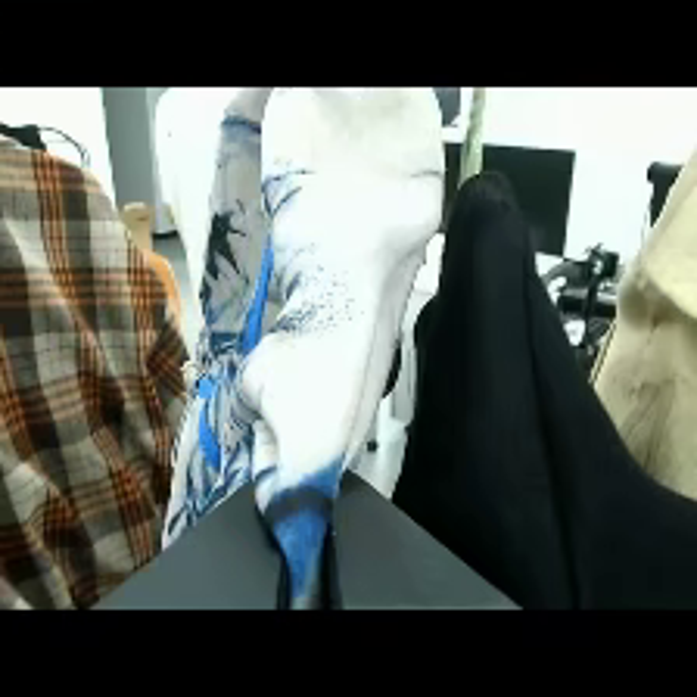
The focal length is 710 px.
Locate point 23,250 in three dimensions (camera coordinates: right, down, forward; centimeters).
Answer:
(-33.0, -15.9, 84.4)

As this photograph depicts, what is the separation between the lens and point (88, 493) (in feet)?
3.050

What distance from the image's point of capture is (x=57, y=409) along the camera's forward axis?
87.7 centimetres

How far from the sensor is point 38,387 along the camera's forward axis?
0.857 m

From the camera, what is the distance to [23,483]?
81.0 cm

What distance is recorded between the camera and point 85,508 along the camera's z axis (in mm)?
925

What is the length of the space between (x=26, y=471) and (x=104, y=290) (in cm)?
28.2

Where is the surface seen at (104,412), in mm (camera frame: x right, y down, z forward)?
(-277, 38, 993)

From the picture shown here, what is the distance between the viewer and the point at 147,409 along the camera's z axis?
1.097 m

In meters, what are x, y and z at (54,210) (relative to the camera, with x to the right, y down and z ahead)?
(-0.311, -0.219, 0.894)

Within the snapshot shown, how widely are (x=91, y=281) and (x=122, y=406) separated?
17.9 cm

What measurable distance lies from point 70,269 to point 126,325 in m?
0.124

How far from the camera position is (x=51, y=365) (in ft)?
2.861

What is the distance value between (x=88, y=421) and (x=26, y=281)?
0.202 m

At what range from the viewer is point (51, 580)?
828mm

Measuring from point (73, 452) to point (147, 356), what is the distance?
0.710ft

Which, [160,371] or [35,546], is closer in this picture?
[35,546]

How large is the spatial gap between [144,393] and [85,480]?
19.4 centimetres

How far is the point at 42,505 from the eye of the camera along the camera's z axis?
835 mm
